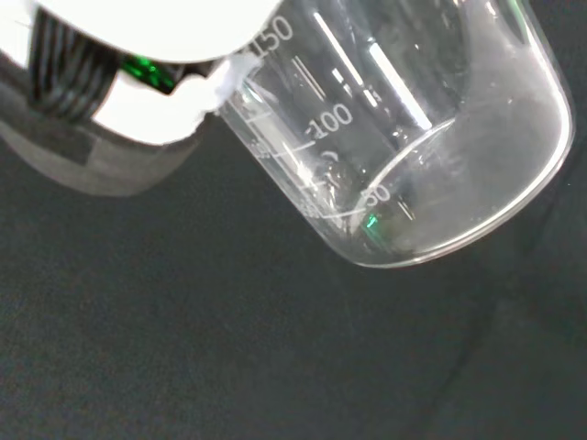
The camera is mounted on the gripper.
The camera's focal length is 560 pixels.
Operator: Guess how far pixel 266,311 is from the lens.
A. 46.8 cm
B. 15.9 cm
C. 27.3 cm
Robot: C
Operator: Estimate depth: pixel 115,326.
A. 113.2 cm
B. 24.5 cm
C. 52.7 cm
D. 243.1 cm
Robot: B
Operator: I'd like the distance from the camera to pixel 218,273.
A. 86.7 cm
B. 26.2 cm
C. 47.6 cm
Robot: B
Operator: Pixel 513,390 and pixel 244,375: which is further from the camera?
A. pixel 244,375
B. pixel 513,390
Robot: B
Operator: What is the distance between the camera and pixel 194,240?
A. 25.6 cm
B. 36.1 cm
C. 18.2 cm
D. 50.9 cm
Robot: A
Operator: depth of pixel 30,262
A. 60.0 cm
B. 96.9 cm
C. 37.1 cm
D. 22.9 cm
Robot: D
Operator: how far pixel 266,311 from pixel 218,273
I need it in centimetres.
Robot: 3.1 cm
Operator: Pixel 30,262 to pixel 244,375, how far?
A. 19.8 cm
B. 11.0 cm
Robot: B
